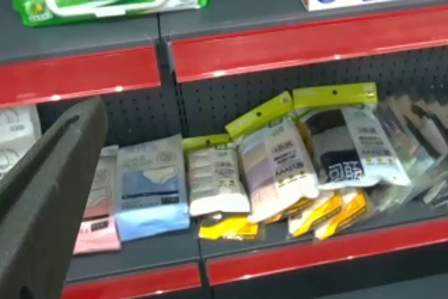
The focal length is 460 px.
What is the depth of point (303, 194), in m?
0.71
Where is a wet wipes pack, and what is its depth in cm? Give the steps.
Pixel: (153, 204)
Edges: (119, 191), (185, 185)
Size in the image = sqrt((185 - 119)^2 + (191 - 185)^2) = 66 px
Real size ≈ 10.9 cm
Distance = focal length * real size / size in the image = 460 * 10.9 / 66 = 76.0 cm
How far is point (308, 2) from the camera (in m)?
0.45
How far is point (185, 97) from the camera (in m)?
0.84
